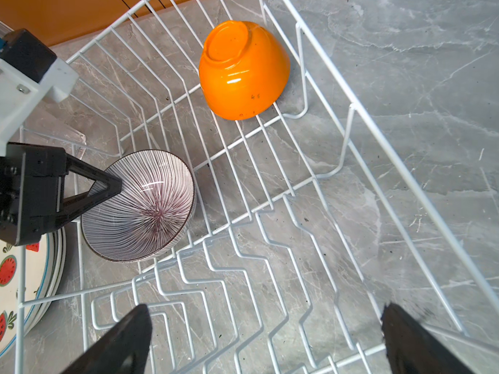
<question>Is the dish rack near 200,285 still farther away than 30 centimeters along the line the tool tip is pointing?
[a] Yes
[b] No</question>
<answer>b</answer>
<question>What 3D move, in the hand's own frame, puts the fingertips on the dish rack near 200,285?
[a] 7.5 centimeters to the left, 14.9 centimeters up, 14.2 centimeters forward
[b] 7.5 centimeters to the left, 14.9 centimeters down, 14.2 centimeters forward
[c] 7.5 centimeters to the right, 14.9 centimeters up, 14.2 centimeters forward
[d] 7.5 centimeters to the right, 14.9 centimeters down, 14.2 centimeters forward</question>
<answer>b</answer>
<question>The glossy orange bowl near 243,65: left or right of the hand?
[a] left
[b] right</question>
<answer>a</answer>
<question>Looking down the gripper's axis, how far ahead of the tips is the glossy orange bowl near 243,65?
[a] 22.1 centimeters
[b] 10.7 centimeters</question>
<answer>a</answer>
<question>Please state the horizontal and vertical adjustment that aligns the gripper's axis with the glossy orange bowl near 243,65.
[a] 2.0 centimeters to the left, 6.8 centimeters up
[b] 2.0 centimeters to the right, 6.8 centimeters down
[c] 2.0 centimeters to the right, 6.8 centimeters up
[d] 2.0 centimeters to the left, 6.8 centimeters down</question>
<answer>a</answer>
